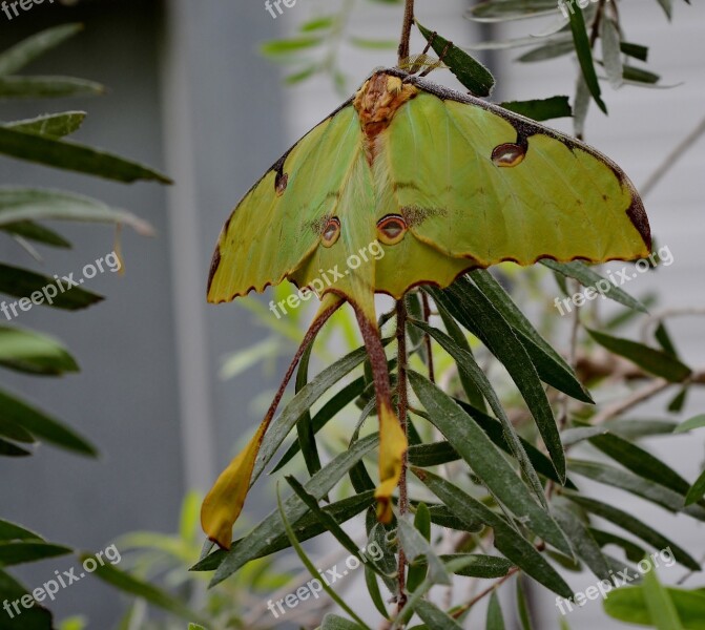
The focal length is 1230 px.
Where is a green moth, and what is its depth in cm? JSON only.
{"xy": [416, 219], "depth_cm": 31.3}
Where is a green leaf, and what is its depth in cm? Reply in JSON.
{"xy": [506, 353], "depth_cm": 34.1}
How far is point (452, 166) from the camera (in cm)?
31.7
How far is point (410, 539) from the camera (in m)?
0.30
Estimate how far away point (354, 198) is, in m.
0.32
